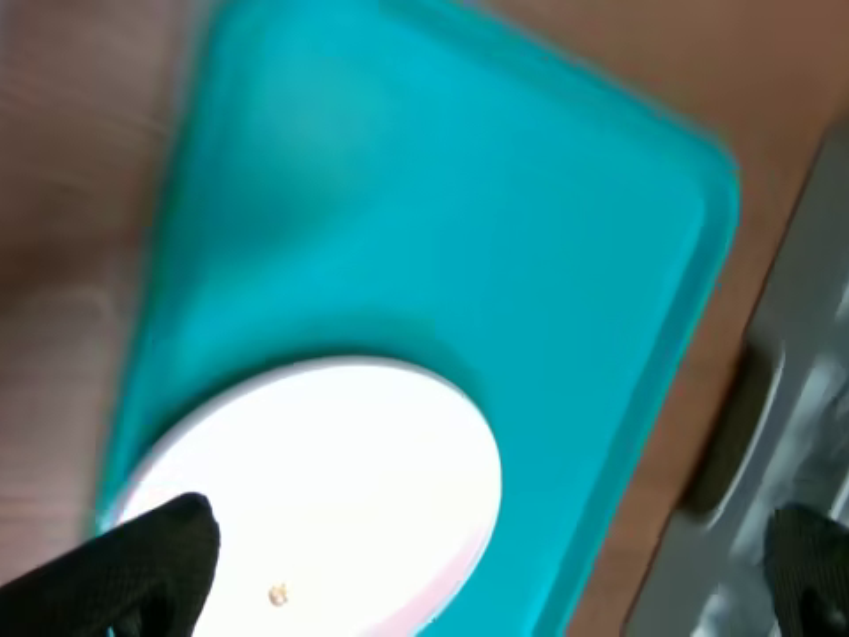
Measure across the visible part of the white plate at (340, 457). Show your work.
Real span ≈ 18.7 cm
Edge pixels: (122, 499), (499, 494)
Span in pixels = √((499 − 122)² + (499 − 494)²) = 377 px
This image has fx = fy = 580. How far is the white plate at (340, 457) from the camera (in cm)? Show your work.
Distance from the camera = focal length × real span ÷ span in pixels = 580 × 18.7 ÷ 377 = 28.8 cm
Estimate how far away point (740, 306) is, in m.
0.426
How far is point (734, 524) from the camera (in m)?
0.440
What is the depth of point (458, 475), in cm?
32.2
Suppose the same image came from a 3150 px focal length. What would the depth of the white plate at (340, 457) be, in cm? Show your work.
Distance from the camera = focal length × real span ÷ span in pixels = 3150 × 18.7 ÷ 377 = 156.2 cm
